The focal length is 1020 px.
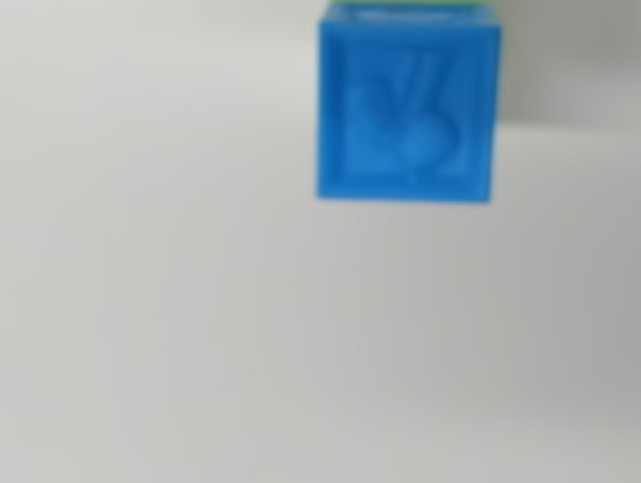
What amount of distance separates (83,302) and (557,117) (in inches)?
8.40

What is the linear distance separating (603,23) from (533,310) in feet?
0.41

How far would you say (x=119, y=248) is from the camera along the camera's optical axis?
1.427 ft

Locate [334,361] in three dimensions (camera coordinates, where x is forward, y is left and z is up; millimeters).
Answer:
(444, -6, -52)

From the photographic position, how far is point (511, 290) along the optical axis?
1.396 ft

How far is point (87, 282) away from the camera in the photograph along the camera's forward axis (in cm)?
44.1

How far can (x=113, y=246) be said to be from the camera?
0.43 meters

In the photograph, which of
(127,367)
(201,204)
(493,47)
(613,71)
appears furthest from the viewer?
(127,367)

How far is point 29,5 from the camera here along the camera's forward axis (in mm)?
403

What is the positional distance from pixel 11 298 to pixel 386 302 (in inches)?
6.26

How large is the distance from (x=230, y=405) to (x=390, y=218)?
112mm

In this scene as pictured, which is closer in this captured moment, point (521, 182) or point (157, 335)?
point (521, 182)

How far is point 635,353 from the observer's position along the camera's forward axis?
0.43 meters

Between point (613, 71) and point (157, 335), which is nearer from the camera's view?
point (613, 71)

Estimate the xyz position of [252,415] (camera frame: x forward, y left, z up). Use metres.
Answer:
(0.456, 0.030, -0.076)

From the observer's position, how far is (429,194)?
0.30m

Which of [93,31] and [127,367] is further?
[127,367]

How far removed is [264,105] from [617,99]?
141 millimetres

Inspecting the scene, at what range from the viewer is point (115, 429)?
1.523ft

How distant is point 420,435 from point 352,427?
30 millimetres

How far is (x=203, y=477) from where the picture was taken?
469 mm

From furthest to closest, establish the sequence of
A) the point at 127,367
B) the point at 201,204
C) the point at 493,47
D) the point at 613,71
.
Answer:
the point at 127,367 > the point at 201,204 > the point at 613,71 > the point at 493,47

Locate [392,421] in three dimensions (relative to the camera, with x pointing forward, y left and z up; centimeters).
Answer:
(45.1, -3.2, -7.9)
